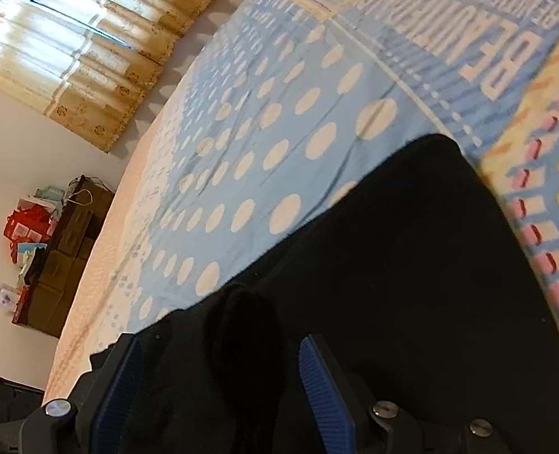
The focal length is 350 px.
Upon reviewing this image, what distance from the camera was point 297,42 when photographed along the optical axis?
382 mm

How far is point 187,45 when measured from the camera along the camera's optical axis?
79.68 inches

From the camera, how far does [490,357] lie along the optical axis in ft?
0.285

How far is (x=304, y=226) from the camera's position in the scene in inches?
7.38

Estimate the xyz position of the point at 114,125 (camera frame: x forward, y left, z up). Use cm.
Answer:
(222.3, 116.1, 75.6)

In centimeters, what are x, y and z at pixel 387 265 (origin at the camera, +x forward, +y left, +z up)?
(13.3, -4.3, -1.4)

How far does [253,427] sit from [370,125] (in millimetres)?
176

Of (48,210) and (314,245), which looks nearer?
(314,245)

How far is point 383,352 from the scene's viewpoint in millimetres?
119

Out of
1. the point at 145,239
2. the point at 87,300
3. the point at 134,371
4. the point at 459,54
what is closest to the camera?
the point at 134,371

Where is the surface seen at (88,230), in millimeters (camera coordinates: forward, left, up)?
(2333, 1438, -10)

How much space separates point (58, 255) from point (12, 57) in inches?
60.28

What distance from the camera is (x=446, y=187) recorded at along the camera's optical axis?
0.403 feet

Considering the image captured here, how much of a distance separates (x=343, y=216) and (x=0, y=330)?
8.315 ft

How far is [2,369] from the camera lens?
1.553 metres

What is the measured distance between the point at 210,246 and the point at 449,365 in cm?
24.1

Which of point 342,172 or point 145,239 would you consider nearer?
point 342,172

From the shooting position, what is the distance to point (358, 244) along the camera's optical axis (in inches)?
5.66

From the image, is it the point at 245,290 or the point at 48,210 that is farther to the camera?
the point at 48,210

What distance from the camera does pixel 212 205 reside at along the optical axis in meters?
0.347

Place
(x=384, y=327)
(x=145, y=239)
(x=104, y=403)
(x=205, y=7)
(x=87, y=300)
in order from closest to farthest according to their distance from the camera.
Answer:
(x=104, y=403) < (x=384, y=327) < (x=145, y=239) < (x=87, y=300) < (x=205, y=7)

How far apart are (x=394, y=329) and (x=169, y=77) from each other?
2418 mm

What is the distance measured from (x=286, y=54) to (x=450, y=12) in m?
0.250
